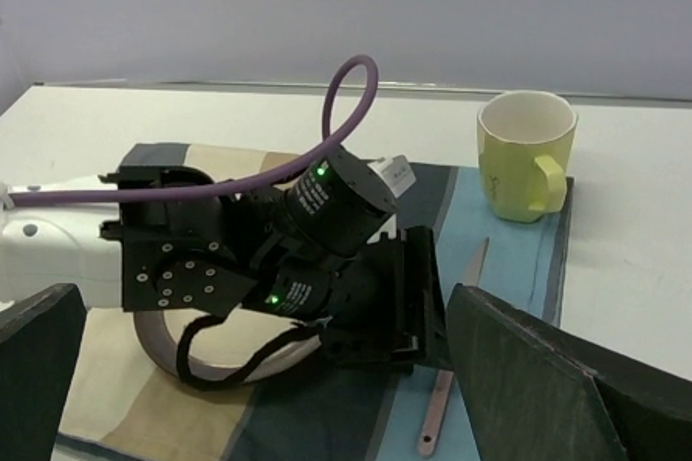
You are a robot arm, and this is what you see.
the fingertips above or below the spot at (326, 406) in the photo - above
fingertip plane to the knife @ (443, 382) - 137 millimeters
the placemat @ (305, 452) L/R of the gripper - right
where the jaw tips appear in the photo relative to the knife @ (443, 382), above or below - above
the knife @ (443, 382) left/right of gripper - right
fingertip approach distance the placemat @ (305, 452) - 88 millimeters
